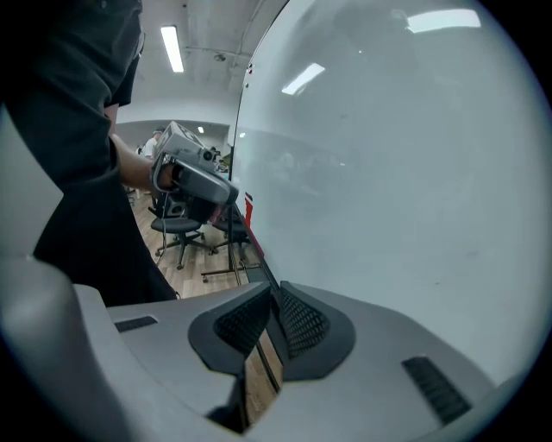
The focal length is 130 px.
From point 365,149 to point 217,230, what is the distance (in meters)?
1.97

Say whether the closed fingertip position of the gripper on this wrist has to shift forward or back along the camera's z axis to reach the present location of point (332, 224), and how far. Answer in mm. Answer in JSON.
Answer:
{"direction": "forward", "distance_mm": 27}

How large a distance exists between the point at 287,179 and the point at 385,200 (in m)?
0.15

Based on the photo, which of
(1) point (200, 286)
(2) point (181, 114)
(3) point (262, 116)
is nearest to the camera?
(3) point (262, 116)

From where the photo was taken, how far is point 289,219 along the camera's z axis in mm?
210

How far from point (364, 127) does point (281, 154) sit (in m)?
0.16

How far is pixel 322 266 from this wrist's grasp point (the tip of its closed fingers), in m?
0.07

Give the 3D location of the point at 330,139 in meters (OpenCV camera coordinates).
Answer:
(0.059, -0.089, 0.126)

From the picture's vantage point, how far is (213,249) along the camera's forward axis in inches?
55.35

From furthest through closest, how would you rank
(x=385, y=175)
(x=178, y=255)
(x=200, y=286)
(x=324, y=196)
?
(x=178, y=255)
(x=200, y=286)
(x=324, y=196)
(x=385, y=175)

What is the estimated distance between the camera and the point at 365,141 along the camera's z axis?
0.303 feet

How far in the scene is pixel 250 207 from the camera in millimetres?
399

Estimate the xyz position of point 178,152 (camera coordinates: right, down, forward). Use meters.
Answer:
(-0.152, -0.103, 0.160)

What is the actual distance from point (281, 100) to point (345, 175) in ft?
0.76

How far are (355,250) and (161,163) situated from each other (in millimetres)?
275

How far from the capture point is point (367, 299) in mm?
92

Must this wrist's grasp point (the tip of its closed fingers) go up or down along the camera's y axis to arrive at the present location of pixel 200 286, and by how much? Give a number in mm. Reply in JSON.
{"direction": "down", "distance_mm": 553}

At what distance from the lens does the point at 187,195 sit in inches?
7.54

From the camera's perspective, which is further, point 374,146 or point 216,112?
point 216,112

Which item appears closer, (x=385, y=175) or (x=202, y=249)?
(x=385, y=175)

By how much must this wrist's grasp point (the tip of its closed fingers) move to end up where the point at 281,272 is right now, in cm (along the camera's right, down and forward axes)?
(1.4, 4.4, 12.4)

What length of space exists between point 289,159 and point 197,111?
3926 mm

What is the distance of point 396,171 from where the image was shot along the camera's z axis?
0.07 metres

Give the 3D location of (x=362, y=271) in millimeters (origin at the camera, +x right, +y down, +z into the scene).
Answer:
(76, 47, 100)

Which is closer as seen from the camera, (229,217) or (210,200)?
(210,200)

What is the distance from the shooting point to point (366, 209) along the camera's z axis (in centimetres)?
9.9

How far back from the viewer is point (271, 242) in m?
0.27
